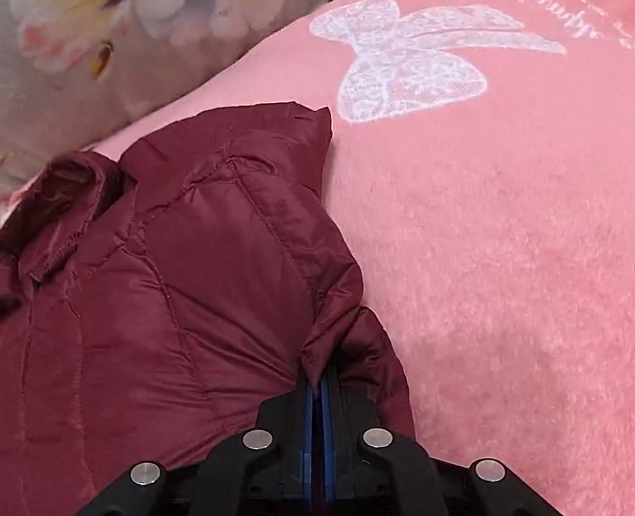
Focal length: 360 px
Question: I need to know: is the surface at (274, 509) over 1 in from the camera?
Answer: Yes

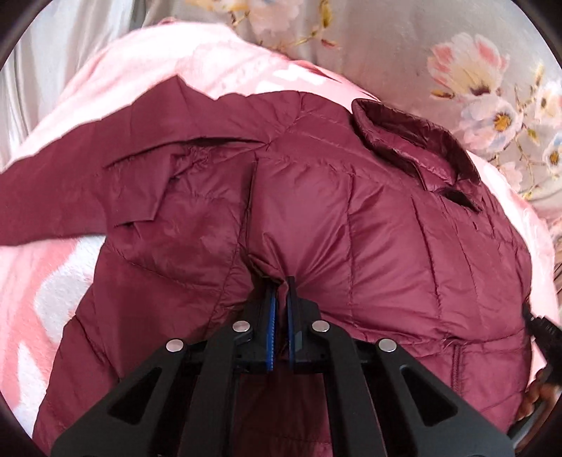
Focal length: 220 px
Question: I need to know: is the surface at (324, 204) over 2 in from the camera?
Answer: Yes

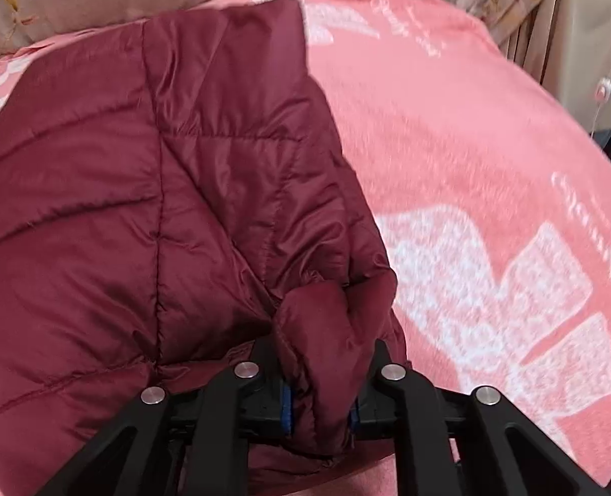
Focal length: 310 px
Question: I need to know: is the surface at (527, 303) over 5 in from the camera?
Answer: Yes

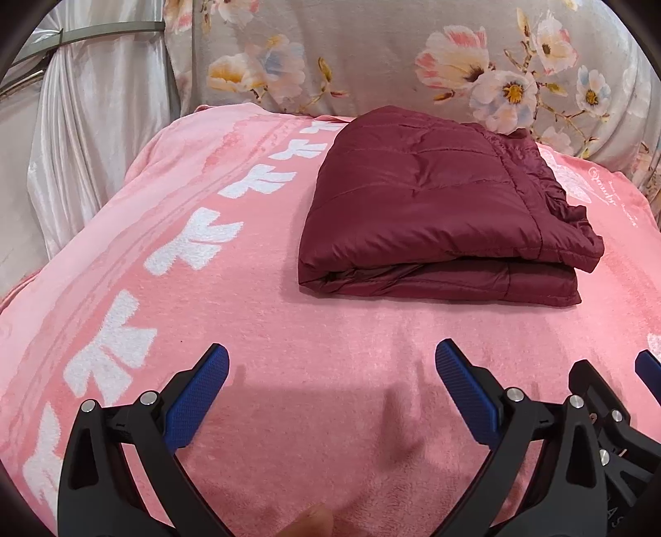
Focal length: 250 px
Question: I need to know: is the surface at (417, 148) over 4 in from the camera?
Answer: Yes

